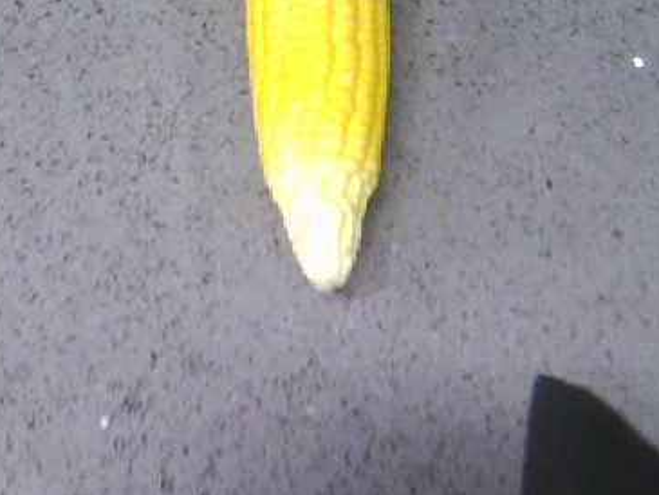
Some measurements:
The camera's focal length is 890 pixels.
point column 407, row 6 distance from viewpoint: 34.4 centimetres
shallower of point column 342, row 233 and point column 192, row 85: point column 342, row 233
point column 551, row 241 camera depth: 30.9 centimetres
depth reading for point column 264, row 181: 30.7 centimetres
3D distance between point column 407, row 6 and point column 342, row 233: 11.8 centimetres
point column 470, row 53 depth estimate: 33.8 centimetres
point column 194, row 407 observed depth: 27.2 centimetres
